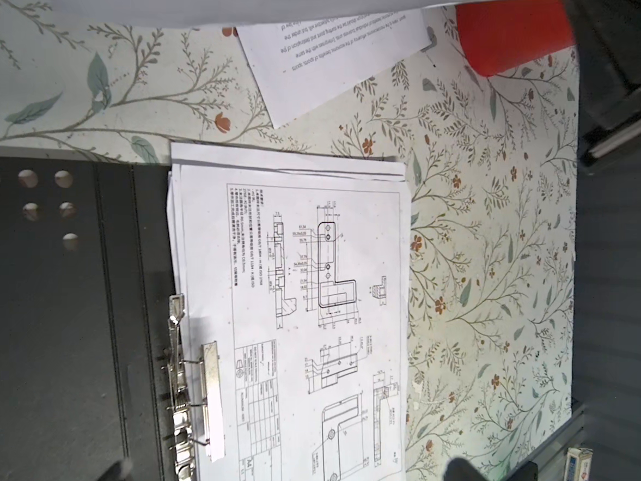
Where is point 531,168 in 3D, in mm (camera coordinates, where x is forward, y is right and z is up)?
(530, 281, 88)

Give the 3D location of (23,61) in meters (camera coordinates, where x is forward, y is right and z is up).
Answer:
(0.175, -0.146, 0.082)

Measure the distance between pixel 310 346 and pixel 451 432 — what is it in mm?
248

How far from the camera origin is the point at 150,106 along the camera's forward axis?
214 millimetres

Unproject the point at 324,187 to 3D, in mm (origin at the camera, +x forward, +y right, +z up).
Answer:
(291, 2, 38)

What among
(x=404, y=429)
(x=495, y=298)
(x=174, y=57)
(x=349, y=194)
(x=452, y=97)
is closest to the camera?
(x=174, y=57)

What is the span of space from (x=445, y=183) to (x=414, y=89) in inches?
3.73

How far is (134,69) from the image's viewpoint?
20.8cm

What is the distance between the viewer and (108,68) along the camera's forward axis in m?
0.199

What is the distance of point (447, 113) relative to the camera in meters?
0.404

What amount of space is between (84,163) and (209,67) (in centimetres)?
9.9

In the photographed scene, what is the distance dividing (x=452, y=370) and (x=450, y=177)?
20.0 centimetres

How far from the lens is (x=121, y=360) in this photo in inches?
7.69

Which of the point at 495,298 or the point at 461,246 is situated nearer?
the point at 461,246

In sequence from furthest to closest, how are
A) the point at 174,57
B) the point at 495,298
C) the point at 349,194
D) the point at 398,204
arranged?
the point at 495,298, the point at 398,204, the point at 349,194, the point at 174,57

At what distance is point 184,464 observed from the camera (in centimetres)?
21.7

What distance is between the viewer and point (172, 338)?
206mm

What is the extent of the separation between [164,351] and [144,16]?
182 mm

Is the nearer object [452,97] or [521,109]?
[452,97]

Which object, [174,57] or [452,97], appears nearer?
[174,57]

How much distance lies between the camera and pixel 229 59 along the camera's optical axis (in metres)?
0.246

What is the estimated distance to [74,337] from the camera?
0.593 feet

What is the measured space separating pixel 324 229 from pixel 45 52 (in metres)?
0.197
